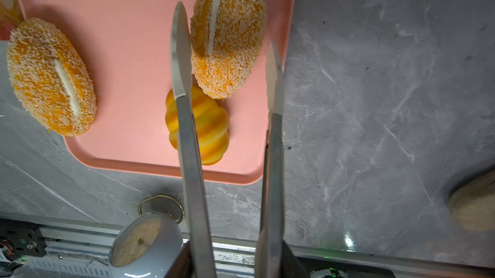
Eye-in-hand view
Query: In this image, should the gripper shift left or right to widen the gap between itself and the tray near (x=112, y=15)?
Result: right
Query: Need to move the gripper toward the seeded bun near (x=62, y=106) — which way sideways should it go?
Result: left
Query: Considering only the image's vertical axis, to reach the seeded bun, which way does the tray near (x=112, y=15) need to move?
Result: down
